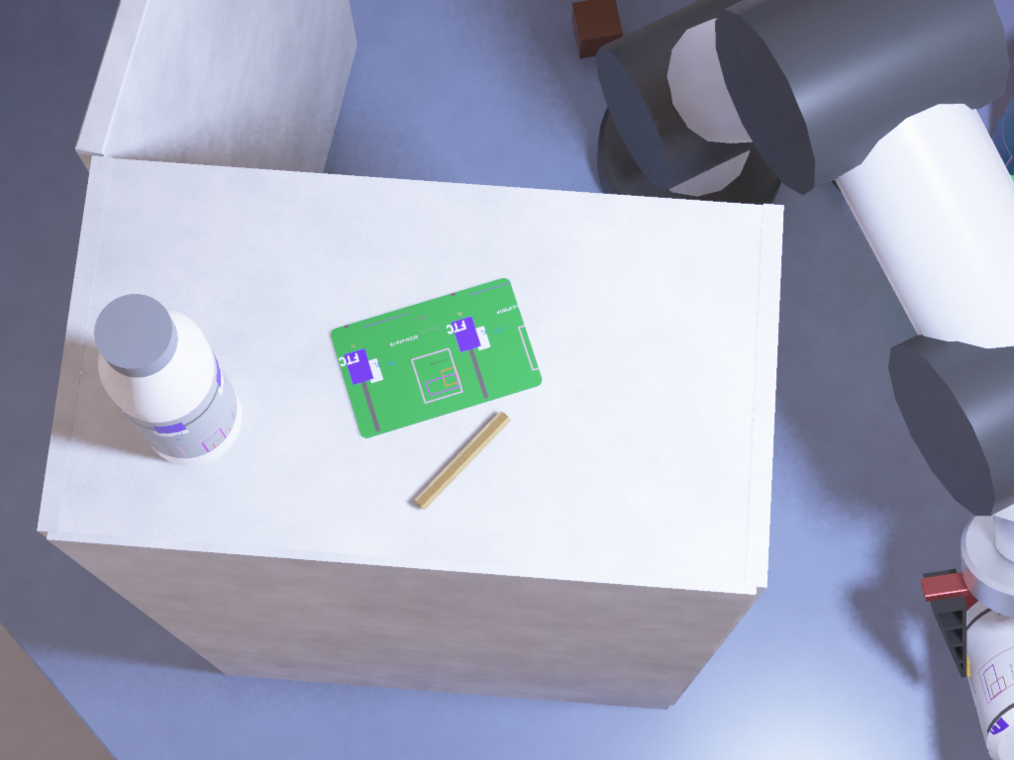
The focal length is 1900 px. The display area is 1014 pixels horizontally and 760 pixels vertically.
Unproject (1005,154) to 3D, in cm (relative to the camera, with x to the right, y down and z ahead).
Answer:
(37.2, -16.8, 142.1)

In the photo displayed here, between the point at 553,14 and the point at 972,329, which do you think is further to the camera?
the point at 553,14

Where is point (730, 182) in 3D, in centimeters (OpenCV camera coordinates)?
(16.6, -14.7, 141.5)

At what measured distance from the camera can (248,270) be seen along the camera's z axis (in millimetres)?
877

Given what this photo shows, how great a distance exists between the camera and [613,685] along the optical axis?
4.019ft

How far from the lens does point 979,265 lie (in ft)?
3.33

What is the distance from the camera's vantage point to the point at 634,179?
4.650ft

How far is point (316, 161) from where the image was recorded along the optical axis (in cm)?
141.9

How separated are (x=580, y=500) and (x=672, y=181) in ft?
1.62

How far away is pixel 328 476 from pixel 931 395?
14.73 inches

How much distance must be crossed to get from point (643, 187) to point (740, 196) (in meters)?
0.07

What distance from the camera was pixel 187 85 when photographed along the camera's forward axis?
1015mm

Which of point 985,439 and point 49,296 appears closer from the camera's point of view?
point 985,439

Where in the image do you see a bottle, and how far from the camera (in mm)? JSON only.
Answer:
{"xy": [166, 380], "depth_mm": 747}

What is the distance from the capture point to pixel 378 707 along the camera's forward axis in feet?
4.43

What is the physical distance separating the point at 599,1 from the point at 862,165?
492 millimetres

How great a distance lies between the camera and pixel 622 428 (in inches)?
33.69
